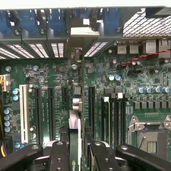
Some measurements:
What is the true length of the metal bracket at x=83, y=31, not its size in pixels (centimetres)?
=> 2.3 cm.
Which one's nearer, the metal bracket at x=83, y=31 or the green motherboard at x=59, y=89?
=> The metal bracket.
